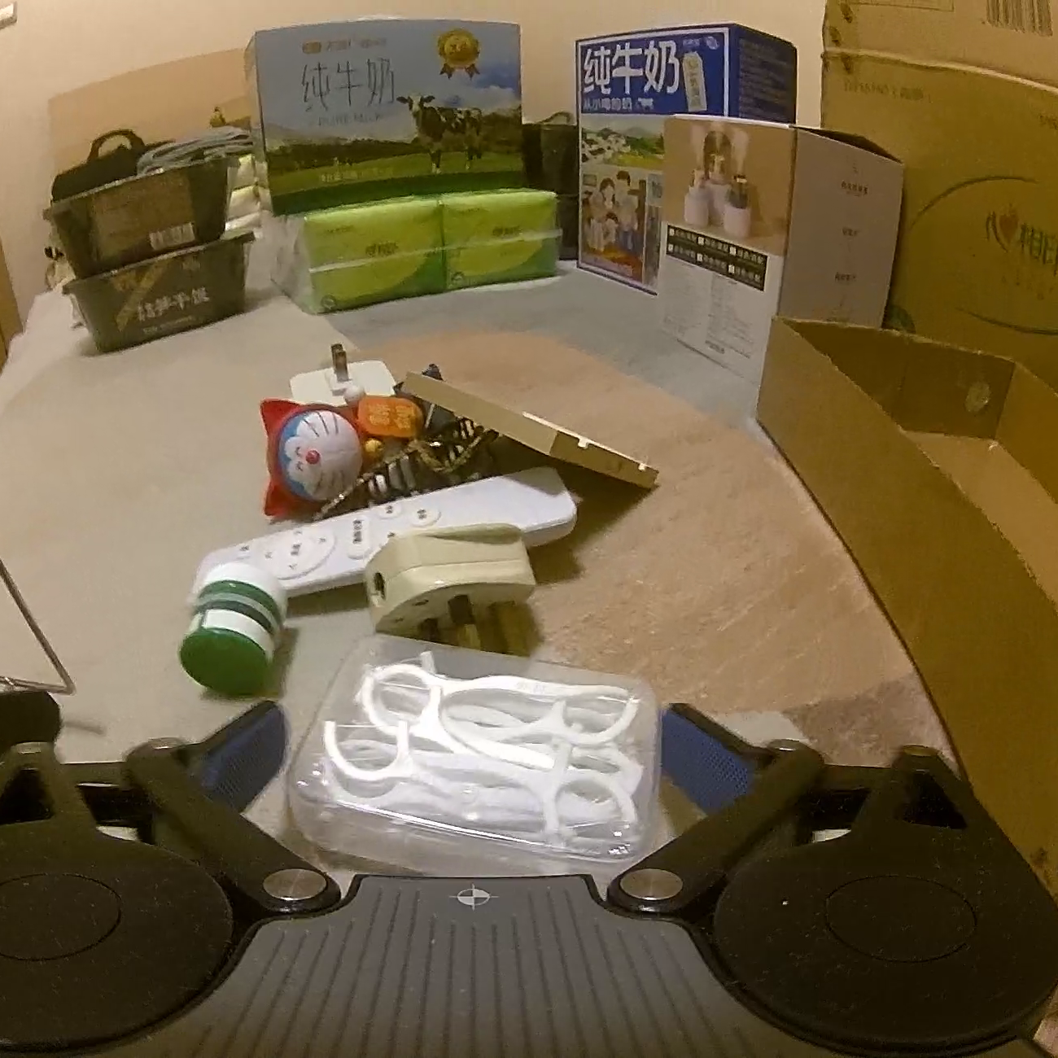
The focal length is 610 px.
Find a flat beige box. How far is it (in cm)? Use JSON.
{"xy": [539, 436], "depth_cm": 20.9}
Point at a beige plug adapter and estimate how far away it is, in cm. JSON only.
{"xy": [450, 574], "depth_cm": 16.9}
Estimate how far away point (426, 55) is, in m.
0.441
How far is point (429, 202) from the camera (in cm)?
49.2
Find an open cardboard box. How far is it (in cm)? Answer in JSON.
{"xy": [963, 530], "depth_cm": 14.6}
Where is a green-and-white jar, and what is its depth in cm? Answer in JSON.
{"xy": [234, 631], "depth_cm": 17.2}
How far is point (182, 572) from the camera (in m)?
0.235
